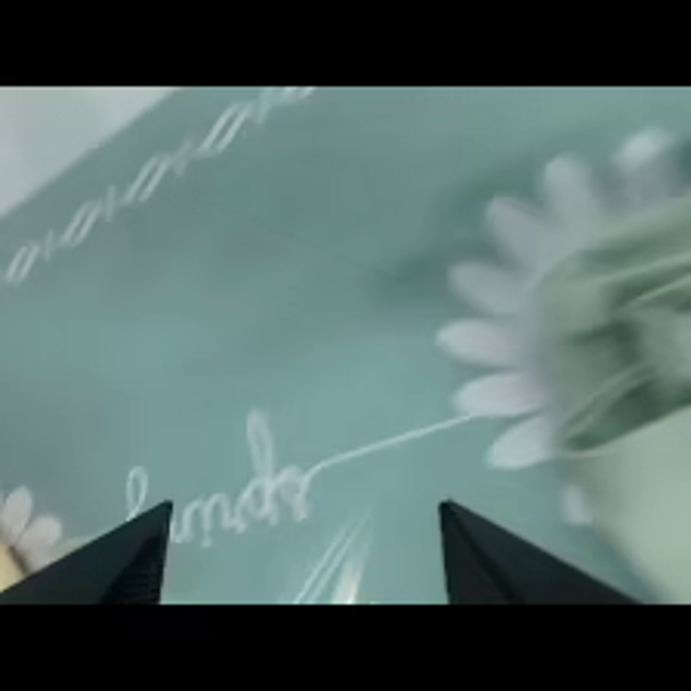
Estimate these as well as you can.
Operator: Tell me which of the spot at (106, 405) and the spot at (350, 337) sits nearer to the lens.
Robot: It's the spot at (350, 337).
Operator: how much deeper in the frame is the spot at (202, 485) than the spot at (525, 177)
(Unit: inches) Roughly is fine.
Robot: The spot at (202, 485) is farther by 4 in.
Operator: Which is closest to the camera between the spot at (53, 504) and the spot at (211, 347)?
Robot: The spot at (211, 347) is nearer.
